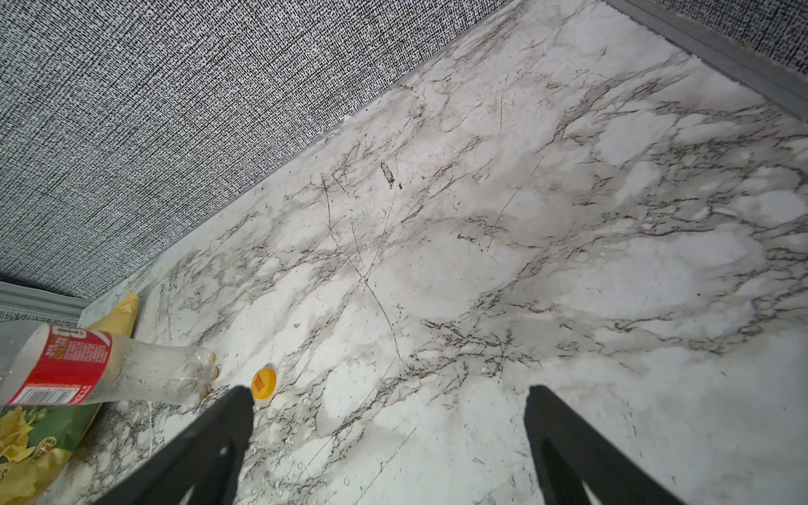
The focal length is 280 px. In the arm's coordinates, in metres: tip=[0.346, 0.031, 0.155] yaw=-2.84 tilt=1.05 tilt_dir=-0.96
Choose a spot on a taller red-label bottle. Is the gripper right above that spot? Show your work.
Taller red-label bottle: at (110, 371)
Going straight down, the gripper lands at: (486, 412)
Gap right in the image ≈ -0.324 m
Gap up in the image ≈ 0.028 m
Image right, in the arm's axes = (cos(yaw), sin(yaw)) = (cos(-2.84), sin(-2.84)) = (-0.955, -0.297)
Image up, in the arm's axes = (-sin(yaw), cos(yaw)) = (0.297, -0.955)
Move = gap right × image right + gap up × image up = -0.324 × (-0.955, -0.297) + 0.028 × (0.297, -0.955) = (0.318, 0.069) m
New position = tip + move = (0.346, 0.031) + (0.318, 0.069) = (0.664, 0.100) m
Length of the move = √(0.318² + 0.069²) = 0.325 m
Lined up (within 0.02 m)? 0.325 ≥ 0.02, so no
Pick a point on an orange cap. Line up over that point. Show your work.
Orange cap: at (264, 384)
Going straight down, the gripper lands at: (486, 412)
Gap right in the image ≈ -0.233 m
Gap up in the image ≈ 0.023 m
Image right, in the arm's axes = (cos(yaw), sin(yaw)) = (cos(-2.84), sin(-2.84)) = (-0.955, -0.297)
Image up, in the arm's axes = (-sin(yaw), cos(yaw)) = (0.297, -0.955)
Move = gap right × image right + gap up × image up = -0.233 × (-0.955, -0.297) + 0.023 × (0.297, -0.955) = (0.229, 0.047) m
New position = tip + move = (0.346, 0.031) + (0.229, 0.047) = (0.575, 0.078) m
Length of the move = √(0.229² + 0.047²) = 0.234 m
Lined up to begin with (within 0.02 m)? 0.234 ≥ 0.02, so no
